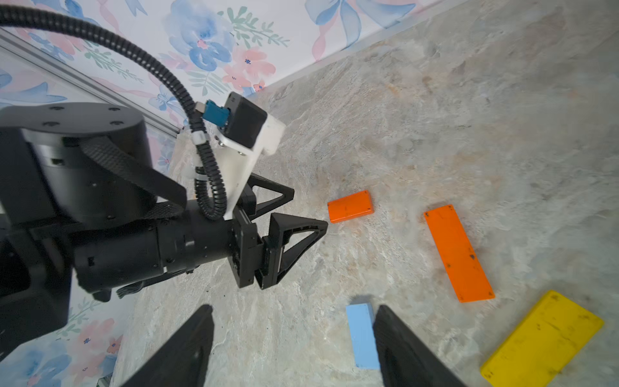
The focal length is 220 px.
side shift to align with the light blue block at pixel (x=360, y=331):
right: 74 millimeters
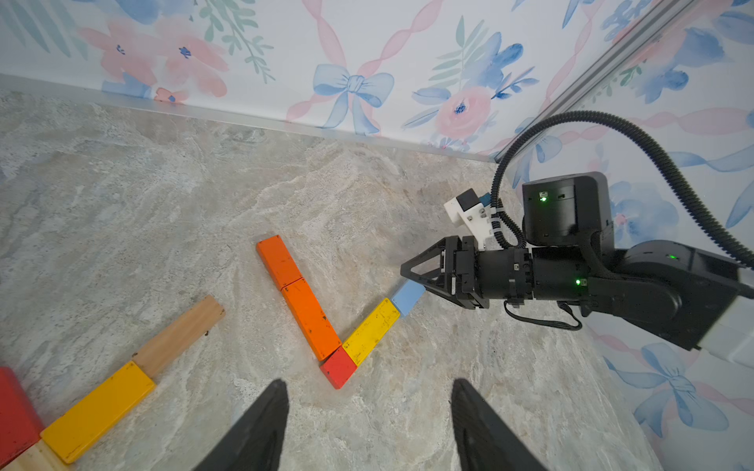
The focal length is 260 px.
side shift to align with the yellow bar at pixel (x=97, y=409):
left: 212 millimeters
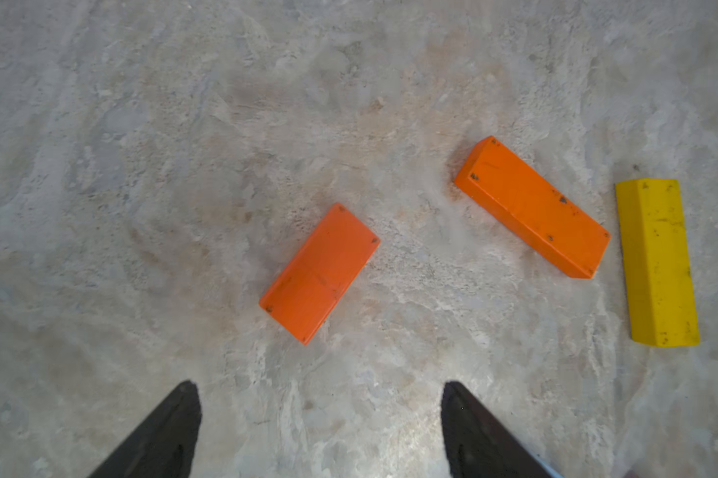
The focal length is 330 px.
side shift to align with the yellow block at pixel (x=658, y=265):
right: 197 millimeters
